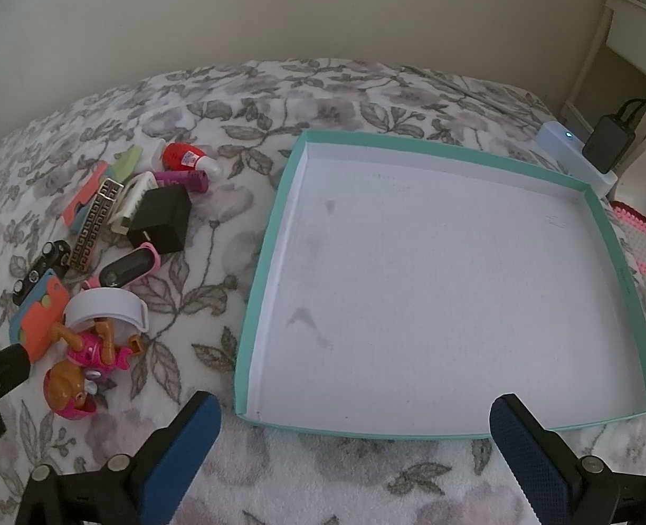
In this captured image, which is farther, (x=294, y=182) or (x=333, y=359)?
(x=294, y=182)

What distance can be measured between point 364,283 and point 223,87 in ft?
1.205

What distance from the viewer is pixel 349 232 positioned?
237mm

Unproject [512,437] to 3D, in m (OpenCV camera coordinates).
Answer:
(0.057, 0.052, 0.076)

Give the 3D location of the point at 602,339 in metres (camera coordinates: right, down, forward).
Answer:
(0.220, 0.054, 0.181)

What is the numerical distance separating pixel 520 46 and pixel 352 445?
0.634m

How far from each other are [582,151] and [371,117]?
257mm

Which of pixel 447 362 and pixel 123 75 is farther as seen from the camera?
pixel 123 75

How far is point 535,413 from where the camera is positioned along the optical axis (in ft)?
0.514

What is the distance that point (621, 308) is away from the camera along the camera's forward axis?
0.189 meters

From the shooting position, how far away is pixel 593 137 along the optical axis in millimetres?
256

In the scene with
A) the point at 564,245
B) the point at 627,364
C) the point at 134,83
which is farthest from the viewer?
the point at 134,83

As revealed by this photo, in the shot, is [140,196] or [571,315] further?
[140,196]

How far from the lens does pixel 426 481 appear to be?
14.2cm

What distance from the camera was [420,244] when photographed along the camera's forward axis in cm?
23.1

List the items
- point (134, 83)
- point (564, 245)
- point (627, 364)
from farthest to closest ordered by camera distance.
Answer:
1. point (134, 83)
2. point (564, 245)
3. point (627, 364)

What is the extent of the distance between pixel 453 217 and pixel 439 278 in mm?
63

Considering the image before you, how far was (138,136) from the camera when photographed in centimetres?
33.5

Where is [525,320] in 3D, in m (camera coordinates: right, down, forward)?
(0.142, 0.037, 0.194)

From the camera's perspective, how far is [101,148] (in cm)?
32.4

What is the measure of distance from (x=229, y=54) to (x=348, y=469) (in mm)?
610

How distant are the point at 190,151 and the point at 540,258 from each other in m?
0.324

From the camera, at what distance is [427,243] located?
0.231 m
